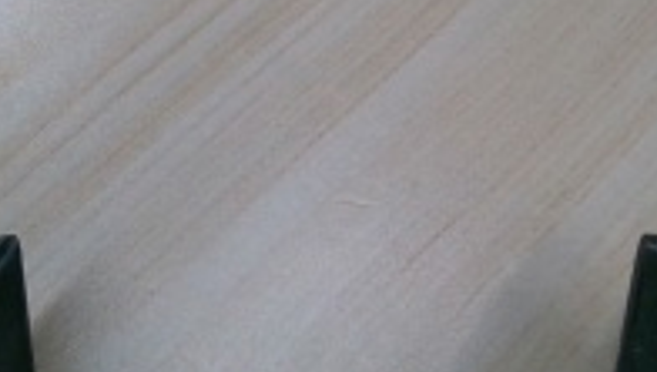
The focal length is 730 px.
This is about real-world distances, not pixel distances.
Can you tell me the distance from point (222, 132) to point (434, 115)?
37 millimetres

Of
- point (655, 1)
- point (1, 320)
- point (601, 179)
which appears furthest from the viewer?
point (655, 1)

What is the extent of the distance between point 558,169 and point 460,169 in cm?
1.7

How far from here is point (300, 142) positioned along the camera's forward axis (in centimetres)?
12.5

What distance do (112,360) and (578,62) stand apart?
3.87 inches

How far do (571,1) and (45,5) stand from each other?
3.99 inches

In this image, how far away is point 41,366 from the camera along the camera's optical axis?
10.1 cm

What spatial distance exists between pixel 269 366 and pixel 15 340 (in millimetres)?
38

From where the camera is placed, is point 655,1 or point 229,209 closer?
point 229,209

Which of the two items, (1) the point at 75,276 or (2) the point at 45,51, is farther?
(2) the point at 45,51

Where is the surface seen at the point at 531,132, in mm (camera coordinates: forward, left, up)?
(131, -35, 9)

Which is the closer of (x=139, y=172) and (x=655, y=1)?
(x=139, y=172)

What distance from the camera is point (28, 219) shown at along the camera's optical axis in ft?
0.37

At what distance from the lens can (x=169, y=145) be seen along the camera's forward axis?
12.3cm

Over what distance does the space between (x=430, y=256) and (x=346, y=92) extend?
34mm

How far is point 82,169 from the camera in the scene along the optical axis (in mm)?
119

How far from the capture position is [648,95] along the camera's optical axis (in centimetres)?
13.8

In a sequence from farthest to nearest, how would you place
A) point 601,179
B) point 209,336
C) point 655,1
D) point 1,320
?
point 655,1 > point 601,179 > point 209,336 > point 1,320

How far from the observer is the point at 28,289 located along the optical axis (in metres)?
0.11

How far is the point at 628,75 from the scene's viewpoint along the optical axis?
14.0cm

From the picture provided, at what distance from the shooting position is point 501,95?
0.14 m

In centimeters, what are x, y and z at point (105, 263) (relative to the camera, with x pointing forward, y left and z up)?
(11.1, 3.5, -1.2)

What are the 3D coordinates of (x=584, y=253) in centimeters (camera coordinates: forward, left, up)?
(12.0, -4.0, -1.1)
